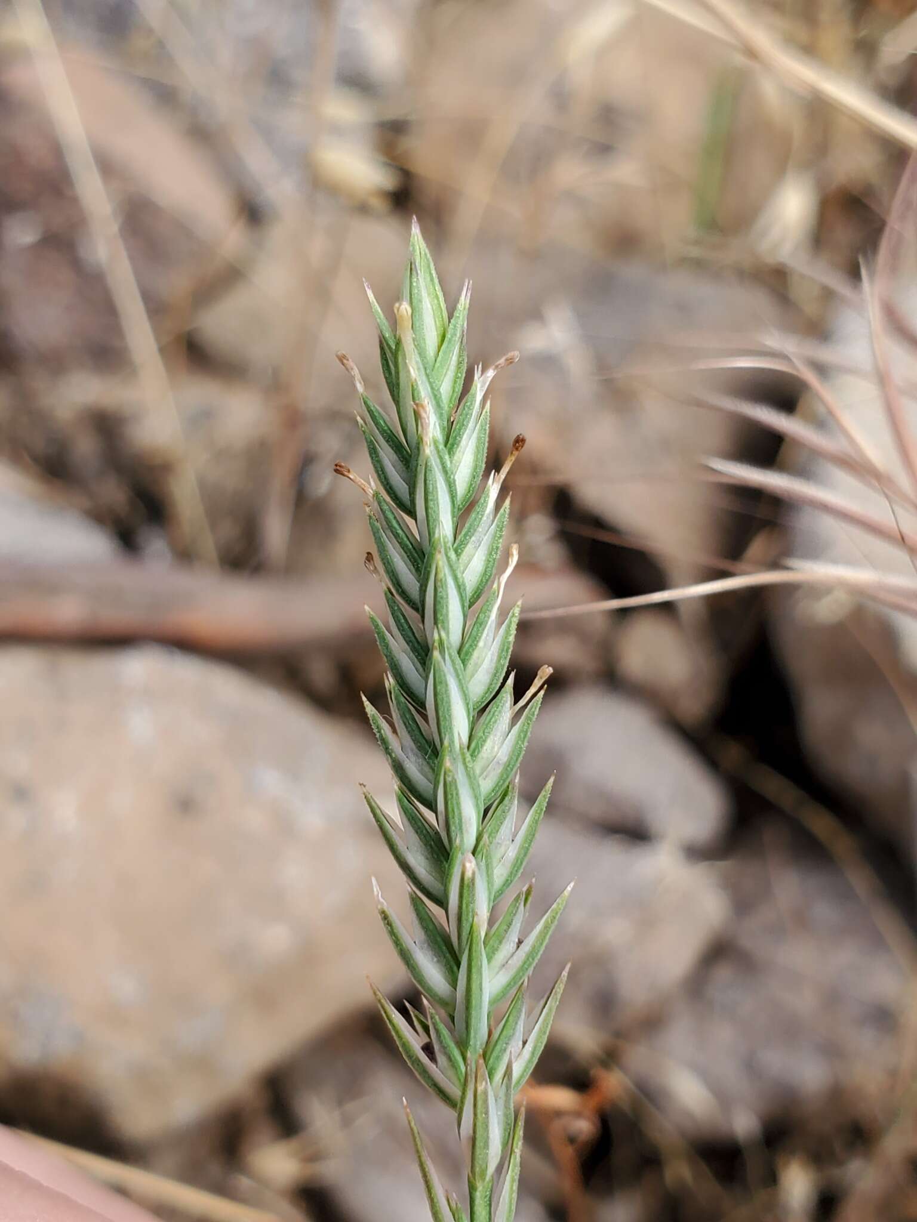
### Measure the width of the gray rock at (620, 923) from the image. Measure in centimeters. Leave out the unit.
3

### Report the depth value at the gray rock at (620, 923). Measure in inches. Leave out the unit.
8

